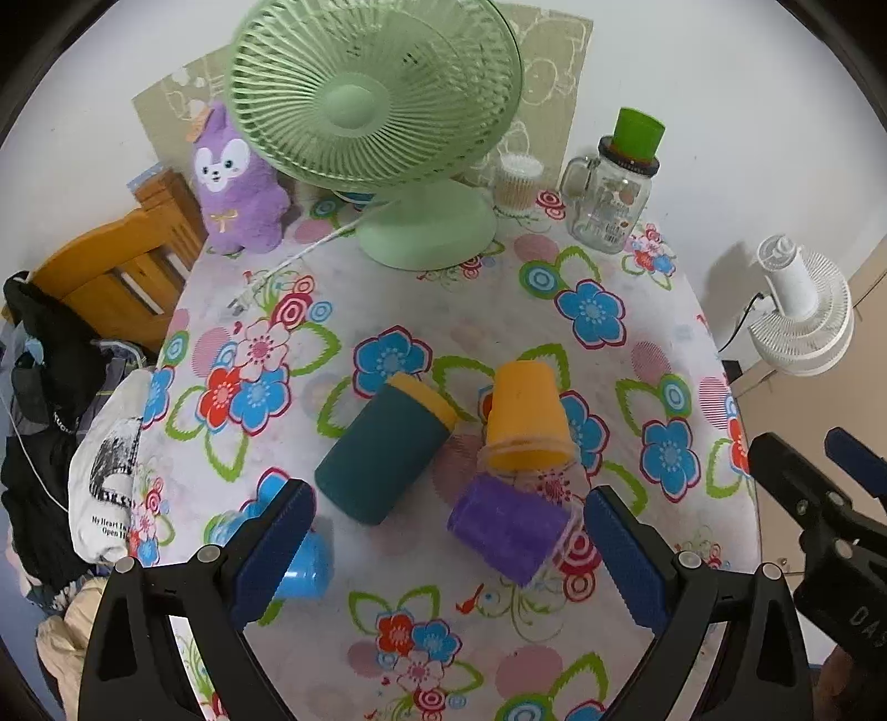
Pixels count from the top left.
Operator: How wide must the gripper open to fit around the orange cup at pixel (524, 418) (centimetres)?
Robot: roughly 5.9 centimetres
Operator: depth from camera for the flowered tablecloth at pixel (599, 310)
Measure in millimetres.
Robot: roughly 347 millimetres
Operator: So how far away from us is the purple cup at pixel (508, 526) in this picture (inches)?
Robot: roughly 8.1 inches
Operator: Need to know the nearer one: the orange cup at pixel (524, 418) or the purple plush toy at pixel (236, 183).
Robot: the orange cup
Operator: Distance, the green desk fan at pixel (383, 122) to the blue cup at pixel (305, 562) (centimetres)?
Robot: roughly 30.4 centimetres
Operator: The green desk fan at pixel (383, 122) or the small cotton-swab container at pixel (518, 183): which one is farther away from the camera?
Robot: the small cotton-swab container
